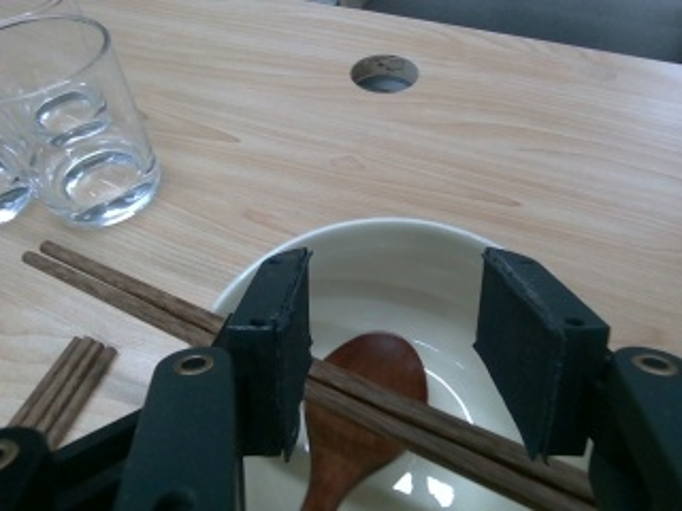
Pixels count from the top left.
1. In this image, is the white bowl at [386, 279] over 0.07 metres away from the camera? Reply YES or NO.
YES
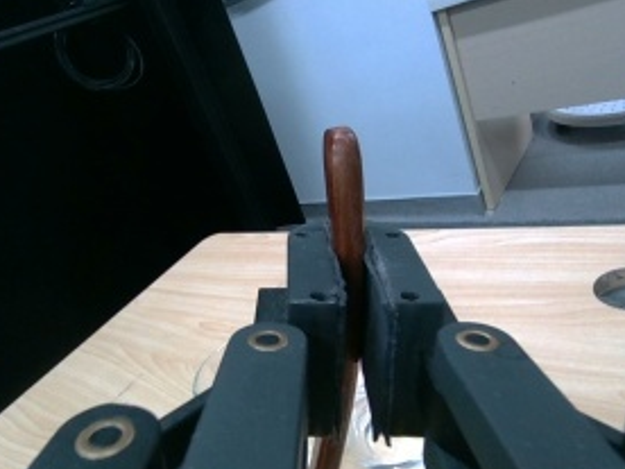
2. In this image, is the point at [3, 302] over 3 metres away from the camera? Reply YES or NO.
NO
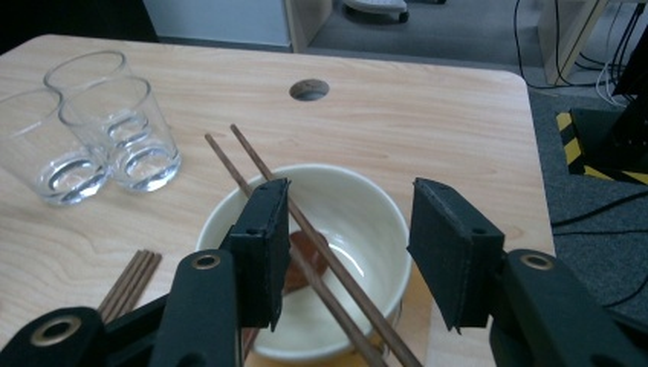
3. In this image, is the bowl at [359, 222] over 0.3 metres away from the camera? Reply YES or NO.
NO
